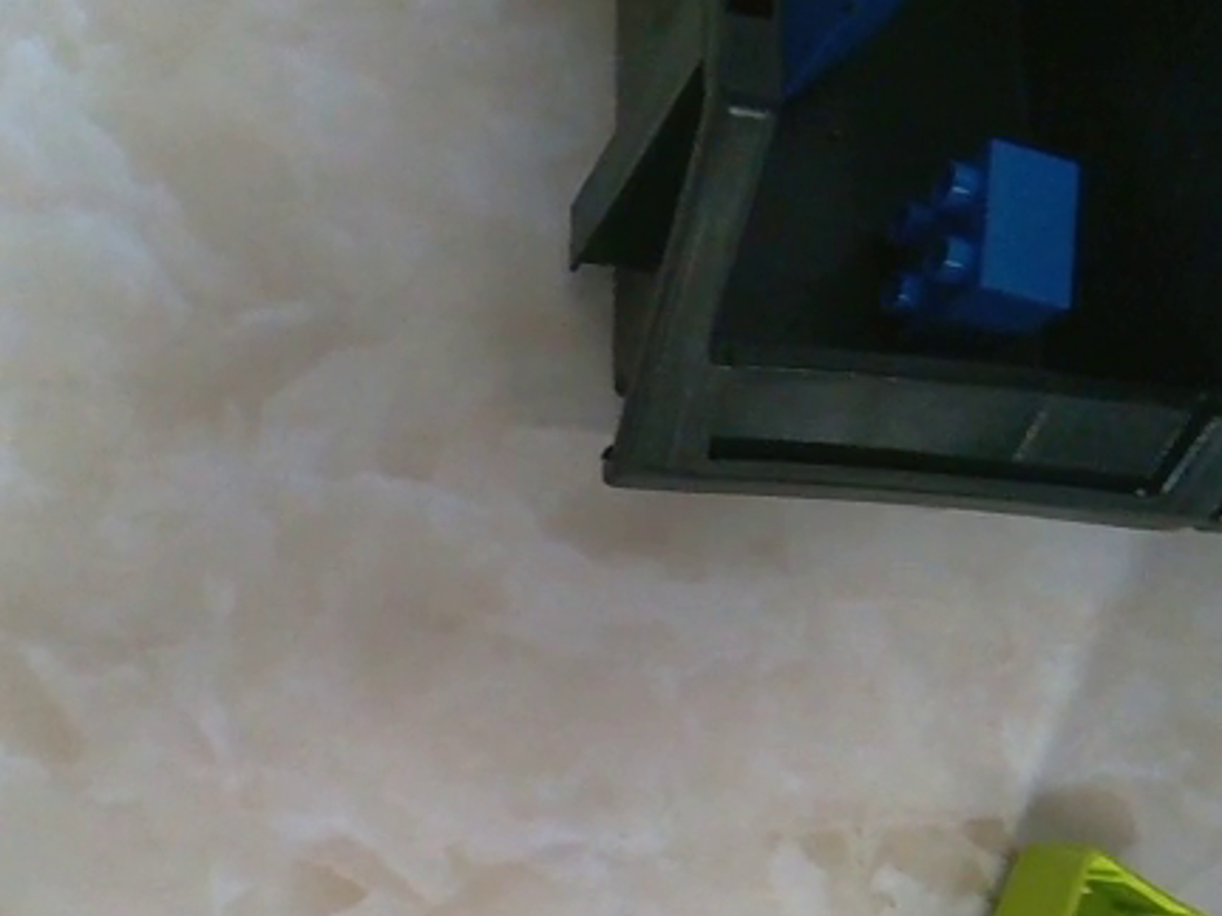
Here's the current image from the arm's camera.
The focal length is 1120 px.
| breadth of the blue lego at pixel 988,245 | 3.5 cm |
